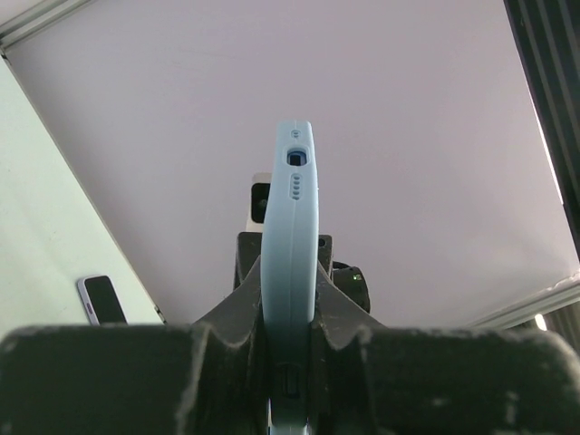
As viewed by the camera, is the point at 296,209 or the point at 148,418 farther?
the point at 296,209

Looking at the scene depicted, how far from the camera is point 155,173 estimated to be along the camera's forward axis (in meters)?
0.781

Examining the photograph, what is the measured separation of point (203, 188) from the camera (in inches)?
31.11

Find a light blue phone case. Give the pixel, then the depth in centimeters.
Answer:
(289, 227), 8.1 centimeters

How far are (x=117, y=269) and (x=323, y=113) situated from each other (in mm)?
534

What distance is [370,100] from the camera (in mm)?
745

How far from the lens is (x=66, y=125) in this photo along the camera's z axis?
75.5 cm

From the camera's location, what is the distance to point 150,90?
0.741 m

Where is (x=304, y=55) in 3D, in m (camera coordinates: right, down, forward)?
(0.022, -0.339, 0.726)

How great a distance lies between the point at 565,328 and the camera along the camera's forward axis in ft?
11.206

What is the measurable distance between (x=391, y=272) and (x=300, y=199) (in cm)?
79.8

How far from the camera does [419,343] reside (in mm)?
33

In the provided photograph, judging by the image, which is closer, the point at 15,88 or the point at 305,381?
the point at 305,381

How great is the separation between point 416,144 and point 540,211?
1.097 feet

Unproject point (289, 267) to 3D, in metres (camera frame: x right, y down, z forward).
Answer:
(-0.001, 0.011, 0.080)

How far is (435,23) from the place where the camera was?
0.708 metres

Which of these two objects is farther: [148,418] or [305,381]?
[305,381]

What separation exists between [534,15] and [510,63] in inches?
76.13
